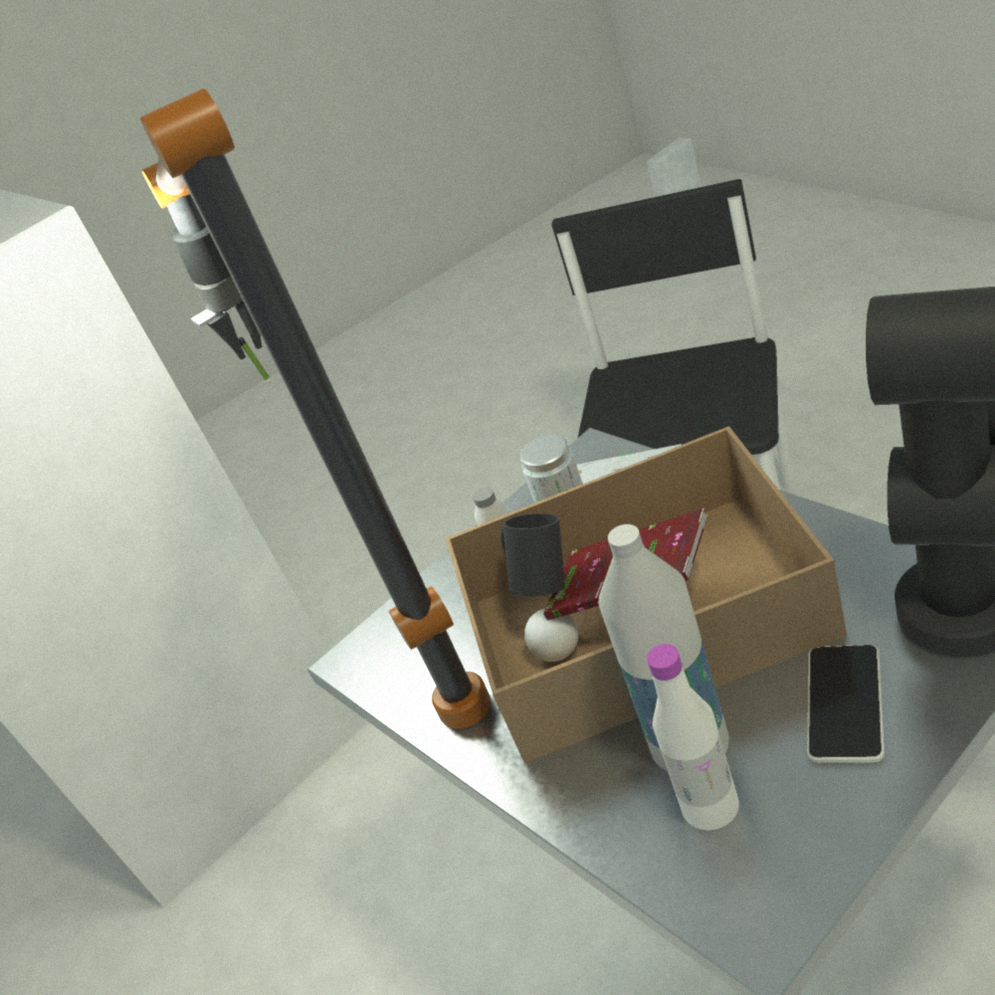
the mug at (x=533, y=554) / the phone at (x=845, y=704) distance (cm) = 39
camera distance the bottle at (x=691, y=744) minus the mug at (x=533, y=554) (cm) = -28
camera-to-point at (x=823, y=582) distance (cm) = 122
